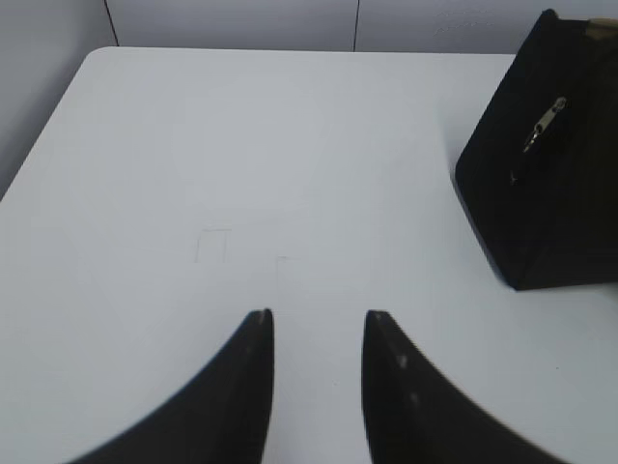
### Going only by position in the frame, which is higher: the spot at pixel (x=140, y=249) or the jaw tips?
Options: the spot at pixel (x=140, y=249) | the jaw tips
the spot at pixel (x=140, y=249)

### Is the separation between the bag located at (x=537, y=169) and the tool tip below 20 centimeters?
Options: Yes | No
No

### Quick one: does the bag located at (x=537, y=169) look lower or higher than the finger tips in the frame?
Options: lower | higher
higher

